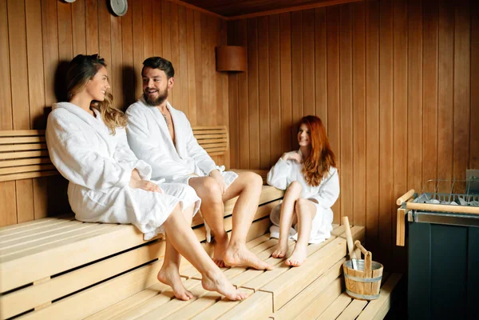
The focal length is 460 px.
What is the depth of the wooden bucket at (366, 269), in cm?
287.1
